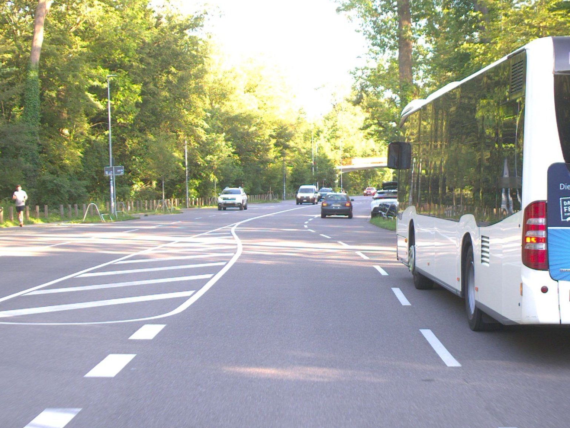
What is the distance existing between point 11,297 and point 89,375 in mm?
8299

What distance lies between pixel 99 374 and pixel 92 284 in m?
10.9

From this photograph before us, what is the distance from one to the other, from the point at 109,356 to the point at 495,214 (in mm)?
4216

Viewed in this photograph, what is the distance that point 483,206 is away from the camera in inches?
548

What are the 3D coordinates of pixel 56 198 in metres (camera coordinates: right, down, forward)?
(-13.75, -0.90, 76.91)

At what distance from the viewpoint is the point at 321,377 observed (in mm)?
11061

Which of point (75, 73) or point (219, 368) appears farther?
point (75, 73)

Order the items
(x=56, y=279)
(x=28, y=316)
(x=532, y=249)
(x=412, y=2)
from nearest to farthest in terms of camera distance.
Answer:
(x=532, y=249) < (x=28, y=316) < (x=56, y=279) < (x=412, y=2)

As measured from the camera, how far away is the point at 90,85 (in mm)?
78961

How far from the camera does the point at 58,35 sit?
7943 centimetres

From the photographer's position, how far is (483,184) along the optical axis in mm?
13910

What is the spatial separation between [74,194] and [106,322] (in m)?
62.2

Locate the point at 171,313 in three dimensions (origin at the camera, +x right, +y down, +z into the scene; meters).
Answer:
(-1.49, 1.30, 16.73)

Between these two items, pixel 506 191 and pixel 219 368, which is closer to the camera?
pixel 219 368

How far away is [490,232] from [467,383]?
269 centimetres

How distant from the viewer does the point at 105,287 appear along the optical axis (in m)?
21.2

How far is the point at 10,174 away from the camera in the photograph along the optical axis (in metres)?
70.1

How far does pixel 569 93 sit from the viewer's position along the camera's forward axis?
1002 cm

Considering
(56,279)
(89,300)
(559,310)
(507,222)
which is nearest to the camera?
(559,310)

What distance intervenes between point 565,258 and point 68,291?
38.1 ft

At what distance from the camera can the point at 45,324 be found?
15244 mm

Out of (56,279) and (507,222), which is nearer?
(507,222)

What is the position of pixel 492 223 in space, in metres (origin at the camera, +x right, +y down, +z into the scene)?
(2.16, 0.10, 13.25)
